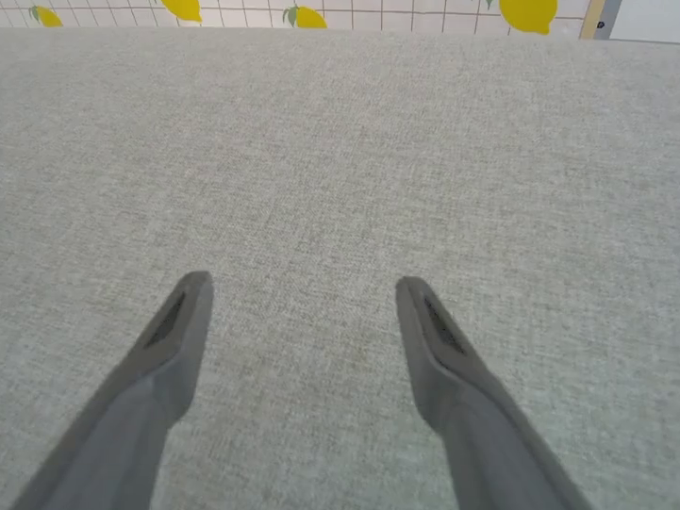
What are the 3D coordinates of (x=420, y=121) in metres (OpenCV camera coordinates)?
(0.033, -0.055, 0.196)

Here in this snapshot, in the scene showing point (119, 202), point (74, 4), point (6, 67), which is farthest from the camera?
point (74, 4)

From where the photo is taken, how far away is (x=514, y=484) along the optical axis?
0.216 ft

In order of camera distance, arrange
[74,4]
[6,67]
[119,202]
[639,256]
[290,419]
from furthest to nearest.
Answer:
[74,4]
[6,67]
[119,202]
[639,256]
[290,419]

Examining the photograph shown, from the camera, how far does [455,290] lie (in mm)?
133

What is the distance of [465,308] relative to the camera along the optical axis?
5.09 inches

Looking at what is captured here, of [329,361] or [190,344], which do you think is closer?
[190,344]

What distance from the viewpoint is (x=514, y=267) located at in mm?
139

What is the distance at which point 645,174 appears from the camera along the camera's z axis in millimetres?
167

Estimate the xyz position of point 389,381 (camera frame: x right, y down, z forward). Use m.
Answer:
(0.012, 0.031, 0.116)

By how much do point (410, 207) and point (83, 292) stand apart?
0.109m

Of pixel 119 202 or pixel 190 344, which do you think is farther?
pixel 119 202

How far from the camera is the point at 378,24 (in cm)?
77.0

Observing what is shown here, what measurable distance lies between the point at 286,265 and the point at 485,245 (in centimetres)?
6.0

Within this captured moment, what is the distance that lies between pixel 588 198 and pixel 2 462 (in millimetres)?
184

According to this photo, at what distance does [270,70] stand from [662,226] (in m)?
0.182

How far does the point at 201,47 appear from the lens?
26.8 cm

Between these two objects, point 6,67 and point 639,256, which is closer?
point 639,256

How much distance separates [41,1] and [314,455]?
3.850 feet

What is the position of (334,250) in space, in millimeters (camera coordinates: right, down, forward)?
(-2, -1, 145)

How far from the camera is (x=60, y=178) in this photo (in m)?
0.179

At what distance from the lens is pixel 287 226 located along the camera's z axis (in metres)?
0.153

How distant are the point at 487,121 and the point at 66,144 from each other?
182mm
